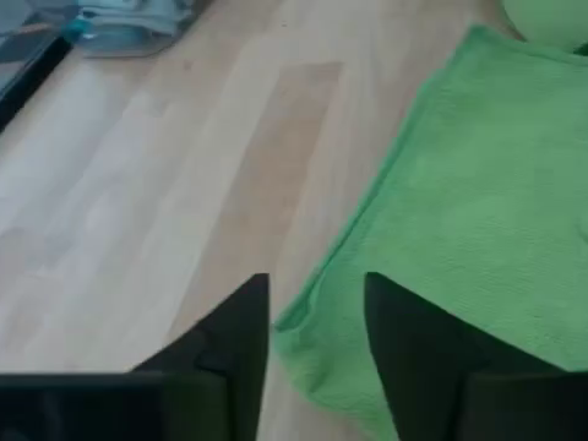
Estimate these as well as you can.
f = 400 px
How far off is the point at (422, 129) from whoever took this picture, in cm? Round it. I'd estimate 21 cm.
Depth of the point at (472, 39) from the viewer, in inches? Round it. Maybe 9 in.
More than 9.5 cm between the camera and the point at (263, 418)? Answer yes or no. yes
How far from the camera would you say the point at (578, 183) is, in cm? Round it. That's 17 cm.
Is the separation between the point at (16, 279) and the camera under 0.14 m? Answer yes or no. no
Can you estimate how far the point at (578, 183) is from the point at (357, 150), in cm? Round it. I'd say 11 cm.
